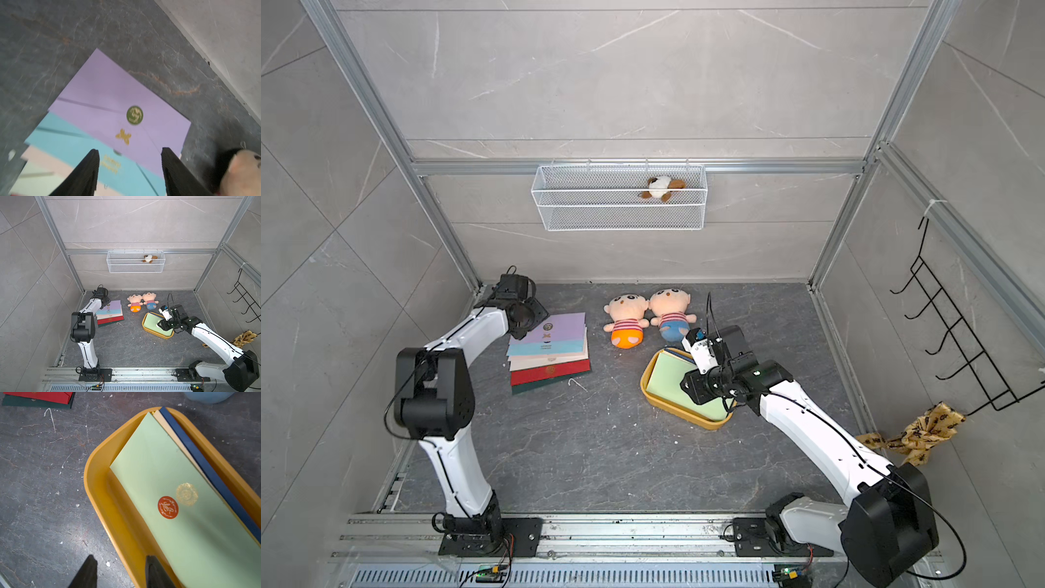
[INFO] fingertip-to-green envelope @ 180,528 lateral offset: right: 73 millimetres
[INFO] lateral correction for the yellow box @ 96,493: left
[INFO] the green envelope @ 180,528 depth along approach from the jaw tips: 76 millimetres
